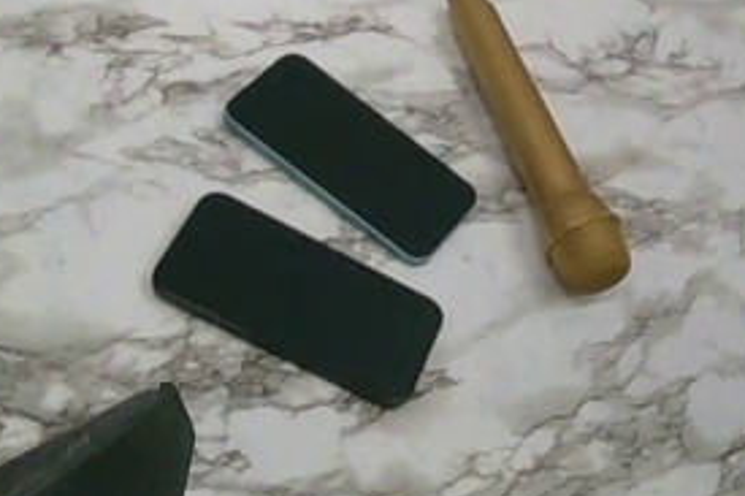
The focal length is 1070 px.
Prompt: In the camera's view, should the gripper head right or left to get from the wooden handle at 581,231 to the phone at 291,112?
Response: left

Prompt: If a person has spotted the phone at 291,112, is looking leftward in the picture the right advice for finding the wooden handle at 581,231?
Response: no

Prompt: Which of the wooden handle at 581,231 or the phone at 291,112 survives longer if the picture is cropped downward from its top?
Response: the wooden handle

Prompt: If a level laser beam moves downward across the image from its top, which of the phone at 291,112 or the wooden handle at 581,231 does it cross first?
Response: the phone

